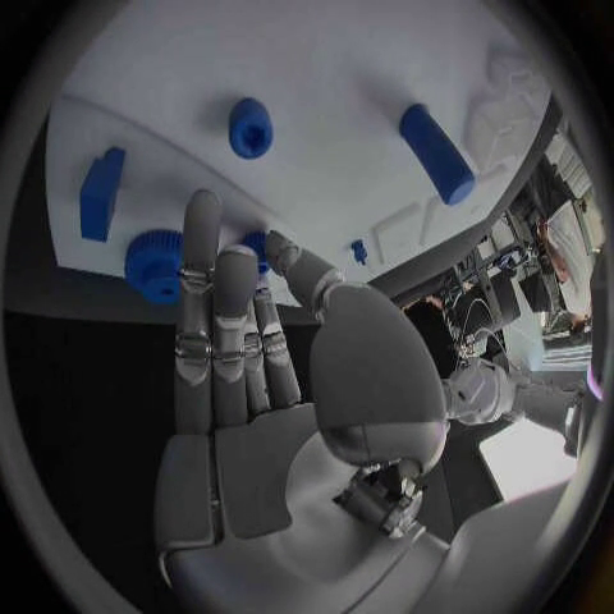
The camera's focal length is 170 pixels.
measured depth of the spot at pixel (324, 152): 0.07m
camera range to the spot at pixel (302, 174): 0.08m
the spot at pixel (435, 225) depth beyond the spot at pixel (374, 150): 0.10m
